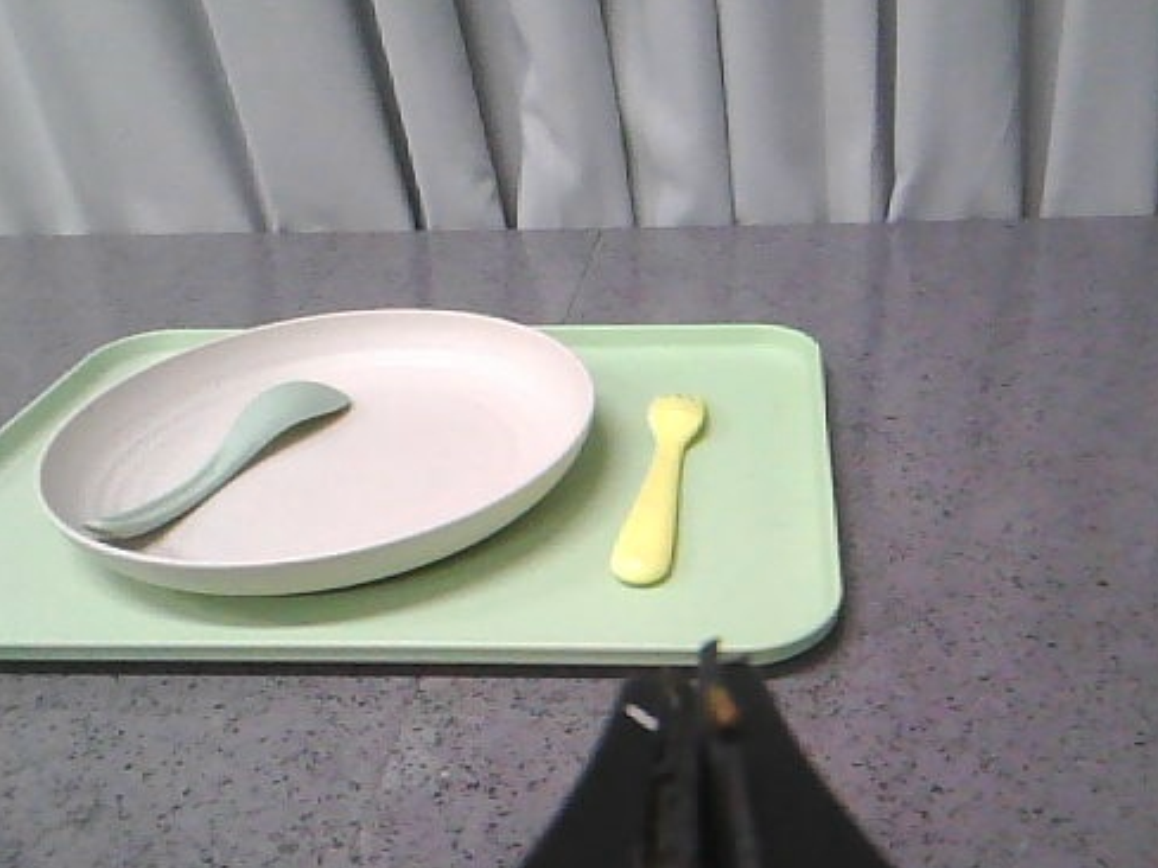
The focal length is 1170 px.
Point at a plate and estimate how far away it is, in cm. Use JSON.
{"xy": [466, 423], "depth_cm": 53.5}
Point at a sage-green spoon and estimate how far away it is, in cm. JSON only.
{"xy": [290, 404], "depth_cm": 52.9}
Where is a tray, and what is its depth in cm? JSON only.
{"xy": [532, 594], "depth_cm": 42.3}
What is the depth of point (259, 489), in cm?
49.1
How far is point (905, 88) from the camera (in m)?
0.741
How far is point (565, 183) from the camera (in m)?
0.790
